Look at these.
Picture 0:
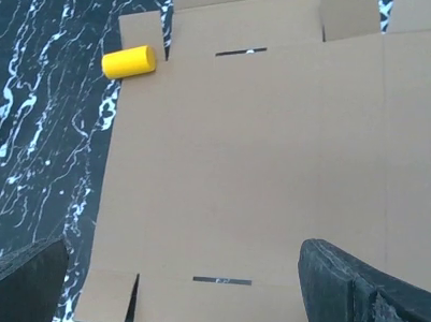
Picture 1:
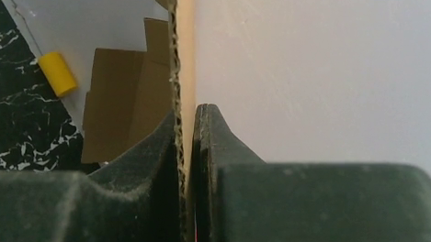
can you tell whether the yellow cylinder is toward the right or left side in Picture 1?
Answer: left
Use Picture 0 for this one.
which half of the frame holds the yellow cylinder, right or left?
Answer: left
